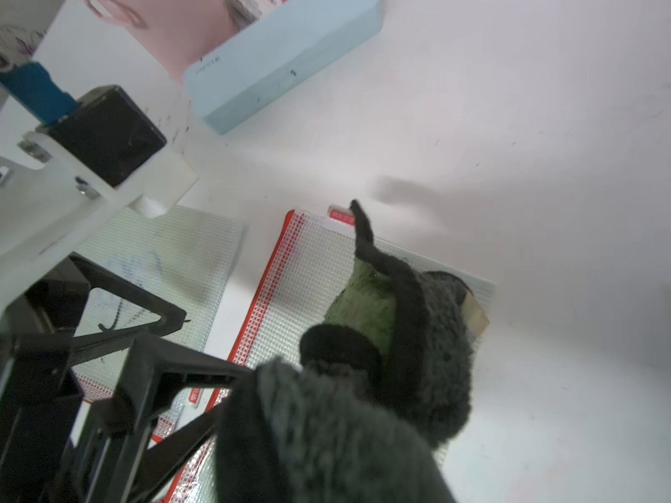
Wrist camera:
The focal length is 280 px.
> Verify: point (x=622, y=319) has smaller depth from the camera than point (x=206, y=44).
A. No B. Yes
B
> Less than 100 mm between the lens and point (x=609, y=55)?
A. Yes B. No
B
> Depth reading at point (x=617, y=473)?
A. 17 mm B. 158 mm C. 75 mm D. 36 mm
B
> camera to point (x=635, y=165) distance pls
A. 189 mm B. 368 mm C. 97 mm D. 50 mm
A
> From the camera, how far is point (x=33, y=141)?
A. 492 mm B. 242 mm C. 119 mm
C
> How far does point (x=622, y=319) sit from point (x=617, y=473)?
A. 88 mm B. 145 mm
A
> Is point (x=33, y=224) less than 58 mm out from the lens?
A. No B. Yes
A
